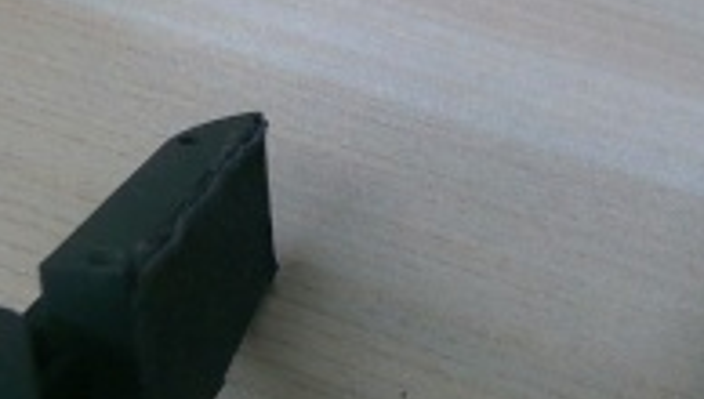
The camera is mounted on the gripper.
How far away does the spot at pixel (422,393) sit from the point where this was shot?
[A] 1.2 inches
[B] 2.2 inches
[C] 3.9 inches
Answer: C
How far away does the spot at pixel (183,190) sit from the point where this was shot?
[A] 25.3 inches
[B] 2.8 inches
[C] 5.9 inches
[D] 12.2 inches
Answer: B
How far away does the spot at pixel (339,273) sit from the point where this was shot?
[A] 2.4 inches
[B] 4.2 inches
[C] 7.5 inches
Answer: B
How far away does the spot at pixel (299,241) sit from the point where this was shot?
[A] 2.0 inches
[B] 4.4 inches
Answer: B
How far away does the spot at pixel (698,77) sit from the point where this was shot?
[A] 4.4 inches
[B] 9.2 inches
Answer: A
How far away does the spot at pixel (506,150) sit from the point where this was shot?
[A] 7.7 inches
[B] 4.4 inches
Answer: B
